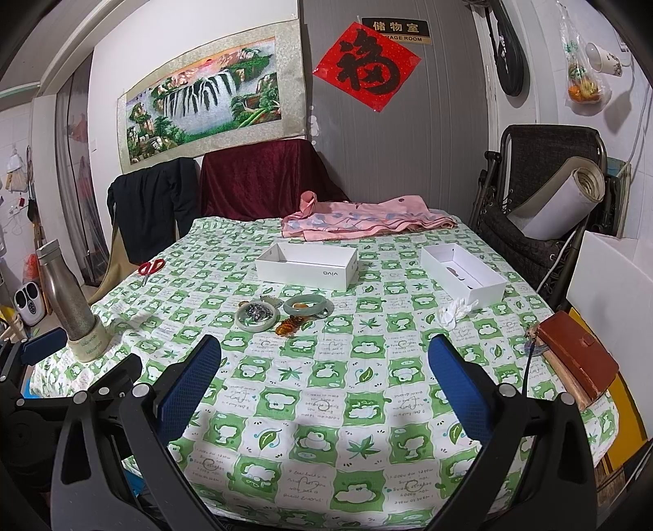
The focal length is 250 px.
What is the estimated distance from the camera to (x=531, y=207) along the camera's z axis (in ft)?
1.675

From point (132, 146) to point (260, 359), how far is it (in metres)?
1.509

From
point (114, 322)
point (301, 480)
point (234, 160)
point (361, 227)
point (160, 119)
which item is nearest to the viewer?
point (301, 480)

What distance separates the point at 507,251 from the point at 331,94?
0.875 m

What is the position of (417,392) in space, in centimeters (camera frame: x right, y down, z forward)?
(10.4, 13.9, 24.2)

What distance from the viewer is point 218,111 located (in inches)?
35.28

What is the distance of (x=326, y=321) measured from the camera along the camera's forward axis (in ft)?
1.224

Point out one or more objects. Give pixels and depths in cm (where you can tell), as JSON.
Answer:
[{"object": "brown wallet", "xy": [578, 358]}, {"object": "steel bottle", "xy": [69, 298]}, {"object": "white tissue", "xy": [453, 311], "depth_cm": 34.7}, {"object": "open white box", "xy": [306, 266], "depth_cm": 44.8}, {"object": "greener bangle", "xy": [308, 304]}, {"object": "pale jade bangle", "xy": [257, 319]}]

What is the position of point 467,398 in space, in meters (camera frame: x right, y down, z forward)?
(0.051, 0.046, 0.070)

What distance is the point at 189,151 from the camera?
1001 millimetres

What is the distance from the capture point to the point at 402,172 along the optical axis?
95.0 centimetres

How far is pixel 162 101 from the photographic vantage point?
0.880 meters

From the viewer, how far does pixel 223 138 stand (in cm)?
95.4

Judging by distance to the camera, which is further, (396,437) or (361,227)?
(361,227)

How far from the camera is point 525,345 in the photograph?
26.7 cm

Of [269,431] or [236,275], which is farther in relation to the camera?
[236,275]

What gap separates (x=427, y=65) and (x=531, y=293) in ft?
3.083

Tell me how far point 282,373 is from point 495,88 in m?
1.196
